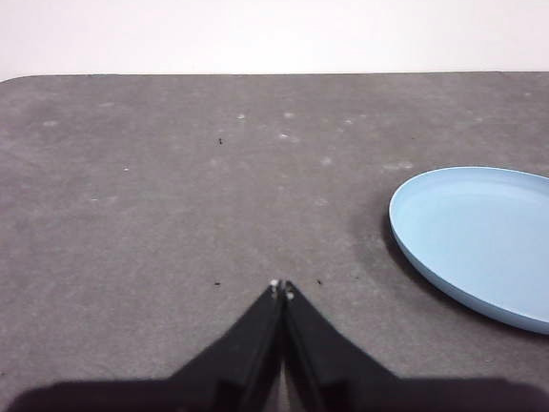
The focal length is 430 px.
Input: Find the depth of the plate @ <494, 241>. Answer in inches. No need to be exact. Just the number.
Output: 14
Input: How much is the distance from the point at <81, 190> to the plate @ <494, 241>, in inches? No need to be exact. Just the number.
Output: 14
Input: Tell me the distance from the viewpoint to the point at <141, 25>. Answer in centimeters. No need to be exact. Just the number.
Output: 70
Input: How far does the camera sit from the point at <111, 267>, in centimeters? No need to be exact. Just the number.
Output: 32
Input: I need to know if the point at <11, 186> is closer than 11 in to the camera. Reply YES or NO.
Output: NO
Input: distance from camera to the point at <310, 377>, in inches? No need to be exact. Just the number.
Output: 3
